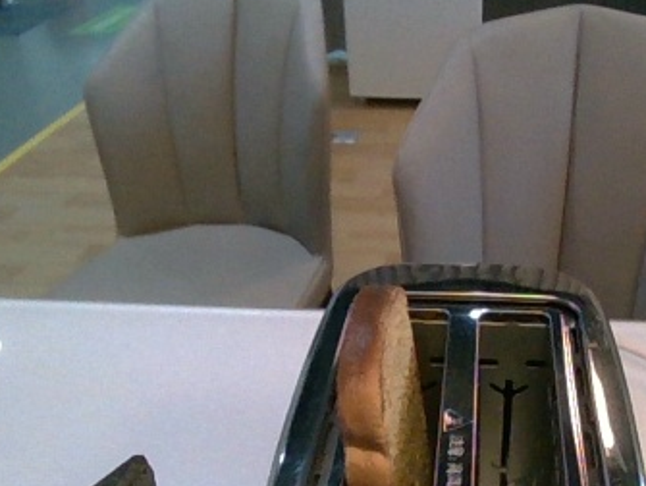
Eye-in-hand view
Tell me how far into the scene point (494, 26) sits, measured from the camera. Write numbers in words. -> Forty-two inches
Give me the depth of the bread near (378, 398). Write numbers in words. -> Twelve inches
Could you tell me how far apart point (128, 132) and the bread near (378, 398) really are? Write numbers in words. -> Fifty-one inches
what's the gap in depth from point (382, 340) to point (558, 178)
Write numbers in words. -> Thirty inches
